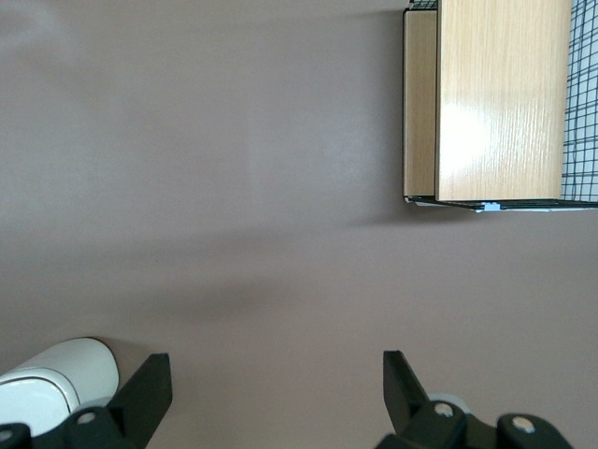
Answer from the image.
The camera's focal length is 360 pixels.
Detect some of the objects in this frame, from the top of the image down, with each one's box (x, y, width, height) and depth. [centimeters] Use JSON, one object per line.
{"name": "light wooden board", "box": [436, 0, 135, 200], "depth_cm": 44.1}
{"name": "light wooden board", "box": [404, 11, 32, 185], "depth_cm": 55.5}

